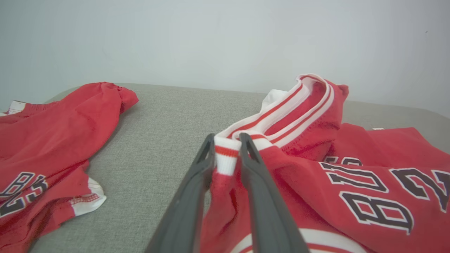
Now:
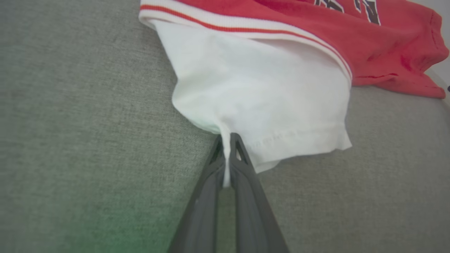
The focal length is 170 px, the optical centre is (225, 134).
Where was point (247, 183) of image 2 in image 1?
on the gripper
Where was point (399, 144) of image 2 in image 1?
out of view
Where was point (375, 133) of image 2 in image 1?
out of view
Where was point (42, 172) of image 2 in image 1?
out of view
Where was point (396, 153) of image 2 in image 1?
out of view
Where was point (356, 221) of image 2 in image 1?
out of view
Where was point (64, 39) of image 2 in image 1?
out of view
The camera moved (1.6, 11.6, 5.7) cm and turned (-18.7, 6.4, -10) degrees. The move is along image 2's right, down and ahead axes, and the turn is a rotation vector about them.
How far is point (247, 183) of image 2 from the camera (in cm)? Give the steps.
In image 1: it moves with the camera, so can't triangulate
Depth by eye: about 7.2 cm
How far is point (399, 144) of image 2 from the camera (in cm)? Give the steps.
In image 1: out of view, so can't triangulate
Depth by eye: about 15.4 cm
